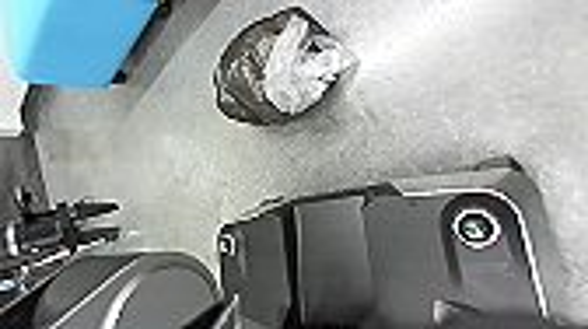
Input: From this photo, how wide is the trash bag?
A. 45.6 centimeters
B. 24.9 centimeters
Output: B.
Input: Measure longest side of the trash bag.
A. 138.6 centimeters
B. 274.3 centimeters
C. 35.4 centimeters
D. 70.0 centimeters
Output: C.
